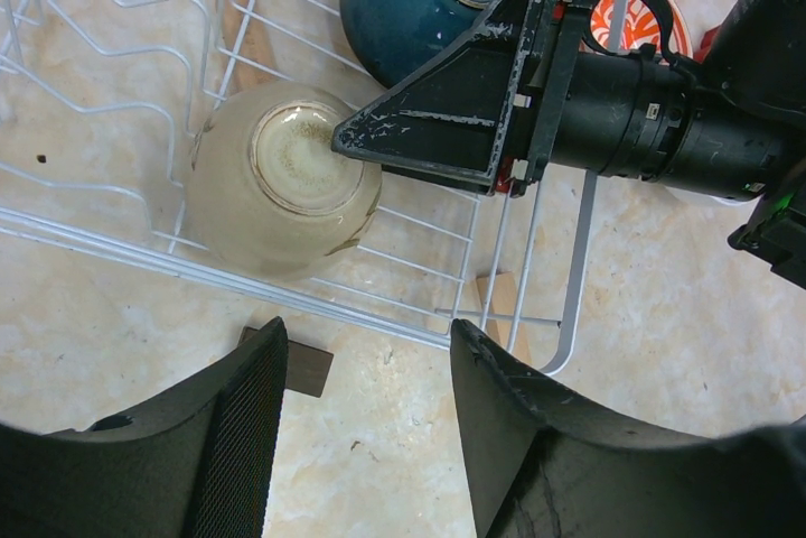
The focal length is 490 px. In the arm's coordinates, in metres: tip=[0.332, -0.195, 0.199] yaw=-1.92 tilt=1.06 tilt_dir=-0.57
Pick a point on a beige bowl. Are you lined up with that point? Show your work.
Beige bowl: pixel (280, 196)
Going straight down, the gripper lands at: (269, 336)
Error right in the picture ≈ -0.012 m (measured in the arm's xy plane; from this camera angle, the point appears right of the landing spot)
Error up in the picture ≈ 0.066 m
Picture right, in the arm's axes = (cos(yaw), sin(yaw)) = (cos(-1.92), sin(-1.92)) = (-0.342, -0.940)
Picture up, in the arm's axes = (-sin(yaw), cos(yaw)) = (0.940, -0.342)
Move = error right × picture right + error up × picture up = -0.012 × (-0.342, -0.940) + 0.066 × (0.940, -0.342) = (0.066, -0.011) m
New position = tip + move = (0.332, -0.195) + (0.066, -0.011) = (0.398, -0.206) m
Length of the move = √(0.066² + (-0.011)²) = 0.067 m
Lined up (within 0.02 m)? 0.067 ≥ 0.02, so no
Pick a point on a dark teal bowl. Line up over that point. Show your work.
Dark teal bowl: pixel (399, 30)
Going straight down, the gripper lands at: (269, 336)
Error right in the picture ≈ 0.062 m
Error up in the picture ≈ 0.187 m
Picture right, in the arm's axes = (cos(yaw), sin(yaw)) = (cos(-1.92), sin(-1.92)) = (-0.342, -0.940)
Picture up, in the arm's axes = (-sin(yaw), cos(yaw)) = (0.940, -0.342)
Move = error right × picture right + error up × picture up = 0.062 × (-0.342, -0.940) + 0.187 × (0.940, -0.342) = (0.155, -0.122) m
New position = tip + move = (0.332, -0.195) + (0.155, -0.122) = (0.487, -0.317) m
Length of the move = √(0.155² + (-0.122)²) = 0.197 m
Lined up already (within 0.02 m)? 0.197 ≥ 0.02, so no
